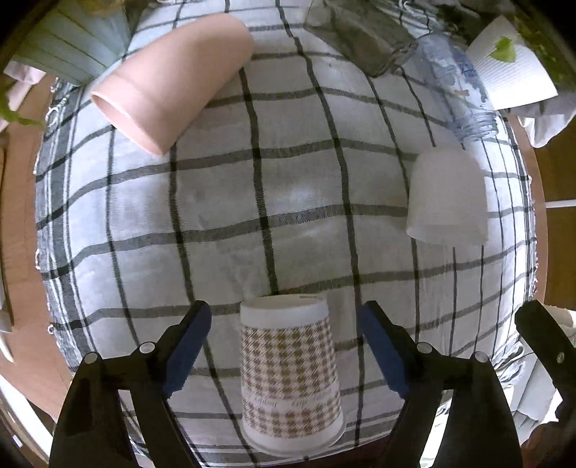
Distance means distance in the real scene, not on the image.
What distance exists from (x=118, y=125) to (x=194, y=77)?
0.078 m

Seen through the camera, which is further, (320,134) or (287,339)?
(320,134)

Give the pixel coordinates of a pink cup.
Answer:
[169, 82]

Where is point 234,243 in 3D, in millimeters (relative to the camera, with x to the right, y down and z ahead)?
(-35, -1, 147)

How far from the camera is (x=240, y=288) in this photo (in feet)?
0.486

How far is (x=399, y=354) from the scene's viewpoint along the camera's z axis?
0.071m

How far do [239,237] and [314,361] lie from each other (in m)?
0.091

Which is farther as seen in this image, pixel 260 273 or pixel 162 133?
pixel 260 273

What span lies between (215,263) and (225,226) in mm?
26

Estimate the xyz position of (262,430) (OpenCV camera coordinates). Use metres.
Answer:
(-0.013, 0.106, 0.092)

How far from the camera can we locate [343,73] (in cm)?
15.4

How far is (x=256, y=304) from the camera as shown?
0.118 m

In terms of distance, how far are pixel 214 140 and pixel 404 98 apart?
0.611ft

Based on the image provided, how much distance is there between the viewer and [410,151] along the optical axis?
164mm

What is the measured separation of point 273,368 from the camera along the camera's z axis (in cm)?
9.8

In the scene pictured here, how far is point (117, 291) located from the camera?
13.5cm

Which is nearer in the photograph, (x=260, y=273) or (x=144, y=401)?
(x=144, y=401)

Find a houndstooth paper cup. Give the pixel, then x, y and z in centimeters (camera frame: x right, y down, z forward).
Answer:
(289,371), at (0.2, 6.3, 9.7)

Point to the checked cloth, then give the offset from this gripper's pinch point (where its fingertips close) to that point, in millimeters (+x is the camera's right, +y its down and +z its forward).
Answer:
(251, 202), offset (-23, -63, 17)

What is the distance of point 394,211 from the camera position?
16.2 cm

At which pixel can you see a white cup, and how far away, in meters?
(446, 198), 0.111 meters
